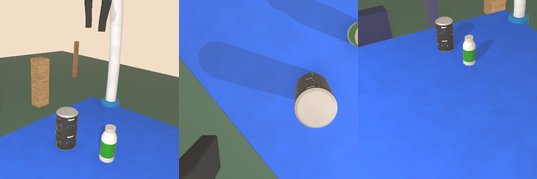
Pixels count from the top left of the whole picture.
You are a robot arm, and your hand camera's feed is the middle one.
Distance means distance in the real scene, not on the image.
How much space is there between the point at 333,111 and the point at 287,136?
17.9cm

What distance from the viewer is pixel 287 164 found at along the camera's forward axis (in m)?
0.519

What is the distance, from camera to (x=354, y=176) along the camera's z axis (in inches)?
19.95

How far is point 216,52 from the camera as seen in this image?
1.545 feet

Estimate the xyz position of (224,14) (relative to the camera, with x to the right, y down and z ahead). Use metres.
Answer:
(-0.082, -0.141, 0.449)

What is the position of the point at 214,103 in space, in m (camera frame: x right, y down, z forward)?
(-0.298, 0.076, 1.341)

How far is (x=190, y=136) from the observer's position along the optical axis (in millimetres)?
1419

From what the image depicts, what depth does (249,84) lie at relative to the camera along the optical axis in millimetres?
480

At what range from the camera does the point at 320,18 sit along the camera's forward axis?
42.7cm

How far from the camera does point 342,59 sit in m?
0.441

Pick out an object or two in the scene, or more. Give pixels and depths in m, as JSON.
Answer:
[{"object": "can", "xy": [314, 101], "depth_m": 0.345}]

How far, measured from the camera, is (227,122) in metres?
1.365

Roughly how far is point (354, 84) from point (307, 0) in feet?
0.607

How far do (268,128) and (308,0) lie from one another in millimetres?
269
